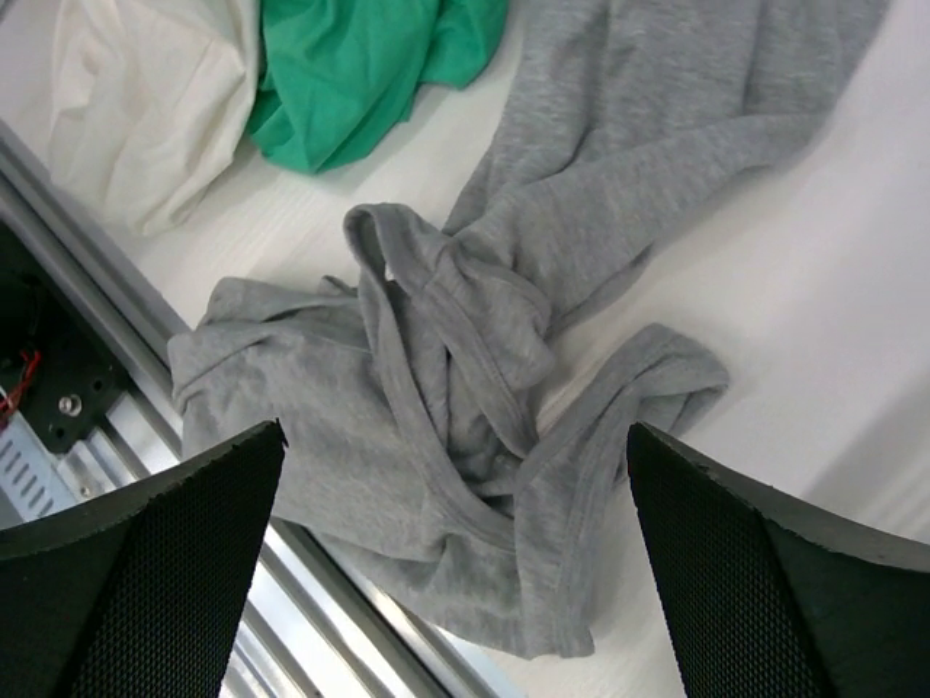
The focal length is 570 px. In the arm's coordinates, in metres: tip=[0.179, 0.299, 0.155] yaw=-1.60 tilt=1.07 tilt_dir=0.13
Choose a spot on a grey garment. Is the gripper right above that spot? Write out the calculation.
Grey garment: at (398, 381)
Spot straight below the gripper: (526, 443)
Gap right in the picture ≈ -0.050 m
Gap up in the picture ≈ 0.027 m
Picture right, in the arm's axes = (cos(yaw), sin(yaw)) = (cos(-1.60), sin(-1.60)) = (-0.029, -1.000)
Picture up, in the arm's axes = (-sin(yaw), cos(yaw)) = (1.000, -0.029)
Move = gap right × picture right + gap up × picture up = -0.050 × (-0.029, -1.000) + 0.027 × (1.000, -0.029) = (0.028, 0.049) m
Target = tip + move = (0.179, 0.299) + (0.028, 0.049) = (0.207, 0.348) m
Distance to move = √(0.028² + 0.049²) = 0.056 m
Lined up (within 0.02 m)? 0.056 ≥ 0.02, so no
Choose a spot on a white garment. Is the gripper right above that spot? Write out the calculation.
White garment: at (153, 76)
Spot straight below the gripper: (526, 443)
Gap right in the picture ≈ -0.201 m
Gap up in the picture ≈ 0.203 m
Picture right, in the arm's axes = (cos(yaw), sin(yaw)) = (cos(-1.60), sin(-1.60)) = (-0.029, -1.000)
Picture up, in the arm's axes = (-sin(yaw), cos(yaw)) = (1.000, -0.029)
Move = gap right × picture right + gap up × picture up = -0.201 × (-0.029, -1.000) + 0.203 × (1.000, -0.029) = (0.209, 0.195) m
Target = tip + move = (0.179, 0.299) + (0.209, 0.195) = (0.388, 0.494) m
Distance to move = √(0.209² + 0.195²) = 0.286 m
Lined up (within 0.02 m)? 0.286 ≥ 0.02, so no
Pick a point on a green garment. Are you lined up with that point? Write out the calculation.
Green garment: at (346, 61)
Spot straight below the gripper: (526, 443)
Gap right in the picture ≈ -0.086 m
Gap up in the picture ≈ 0.196 m
Picture right, in the arm's axes = (cos(yaw), sin(yaw)) = (cos(-1.60), sin(-1.60)) = (-0.029, -1.000)
Picture up, in the arm's axes = (-sin(yaw), cos(yaw)) = (1.000, -0.029)
Move = gap right × picture right + gap up × picture up = -0.086 × (-0.029, -1.000) + 0.196 × (1.000, -0.029) = (0.198, 0.080) m
Target = tip + move = (0.179, 0.299) + (0.198, 0.080) = (0.377, 0.379) m
Distance to move = √(0.198² + 0.080²) = 0.214 m
Lined up (within 0.02 m)? 0.214 ≥ 0.02, so no
